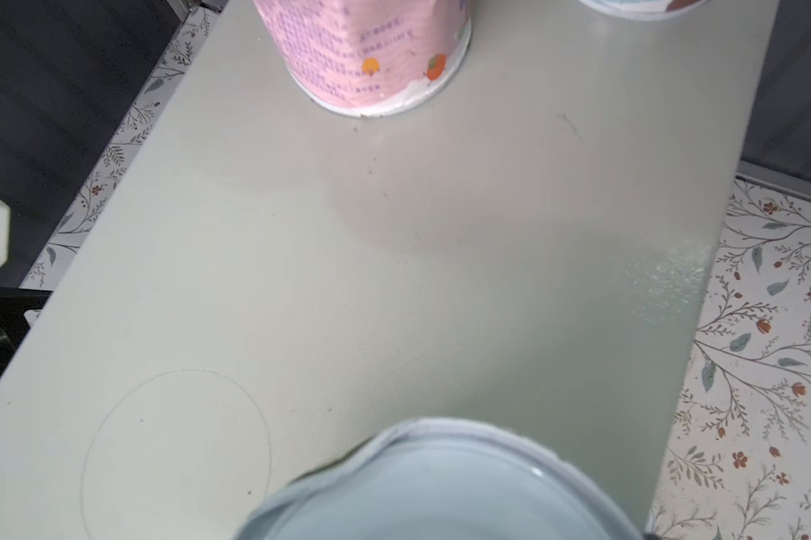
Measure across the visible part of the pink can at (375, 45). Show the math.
Physical span: about 6.7 cm
Edge pixels: (278, 45), (466, 45)
Span in pixels = 466 - 278 = 188 px
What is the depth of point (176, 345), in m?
0.137
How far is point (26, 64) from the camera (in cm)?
51.0
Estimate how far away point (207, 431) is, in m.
0.131
